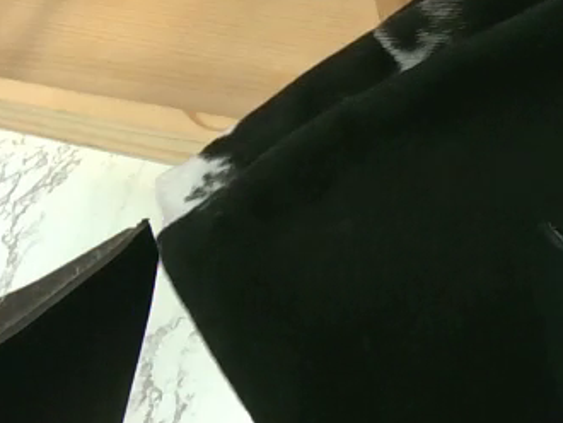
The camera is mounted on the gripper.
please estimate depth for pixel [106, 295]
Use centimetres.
12.5 cm from the camera.

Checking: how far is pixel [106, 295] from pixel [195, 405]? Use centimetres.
Close to 26.5 cm.

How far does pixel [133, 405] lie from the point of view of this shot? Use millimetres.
About 385 mm.

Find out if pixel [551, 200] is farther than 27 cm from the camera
no

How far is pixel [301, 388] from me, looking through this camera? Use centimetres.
16.9 cm, roughly.

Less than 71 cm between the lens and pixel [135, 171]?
yes

